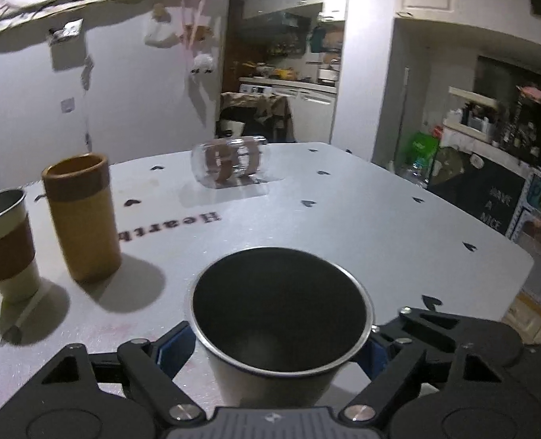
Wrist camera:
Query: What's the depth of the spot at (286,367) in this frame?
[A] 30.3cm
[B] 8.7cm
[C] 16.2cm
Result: [C]
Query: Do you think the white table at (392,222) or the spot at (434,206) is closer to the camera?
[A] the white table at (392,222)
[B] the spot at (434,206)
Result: [A]
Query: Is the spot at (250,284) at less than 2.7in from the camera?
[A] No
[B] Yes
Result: [A]
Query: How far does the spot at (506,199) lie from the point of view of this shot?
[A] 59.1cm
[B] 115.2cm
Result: [B]
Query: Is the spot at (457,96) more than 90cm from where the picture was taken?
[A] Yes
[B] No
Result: [A]
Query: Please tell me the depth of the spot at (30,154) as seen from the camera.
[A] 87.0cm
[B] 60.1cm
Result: [A]
